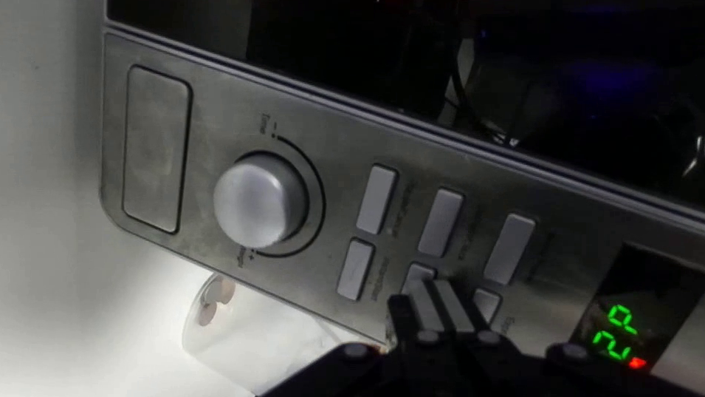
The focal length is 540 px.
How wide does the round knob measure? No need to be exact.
Maybe 35mm.

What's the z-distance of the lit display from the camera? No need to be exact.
Roughly 161mm.

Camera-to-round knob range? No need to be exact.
The round knob sits about 186mm away.

